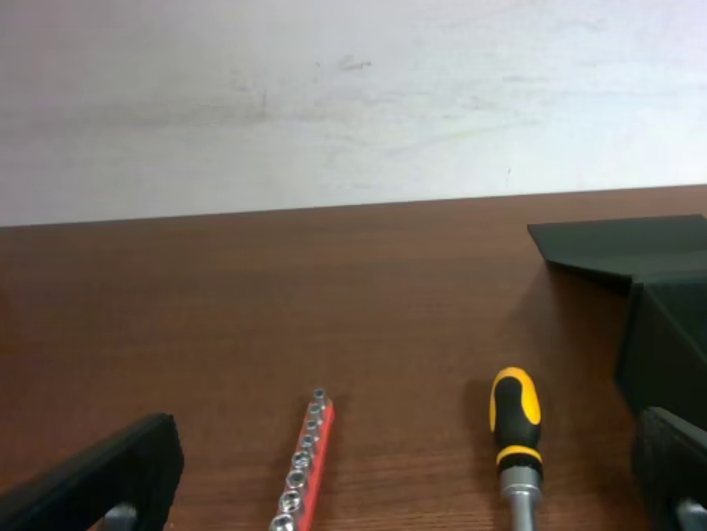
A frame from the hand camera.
[request] Suppose the screwdriver at 514,398 is pushed on its left side, camera view. Does it slide toward the socket strip at 305,477?
[reply] No.
[request] A point further along the ray from the screwdriver at 514,398 past the socket strip at 305,477 lies on which side of the socket strip at 305,477, right or left?
[reply] Left.
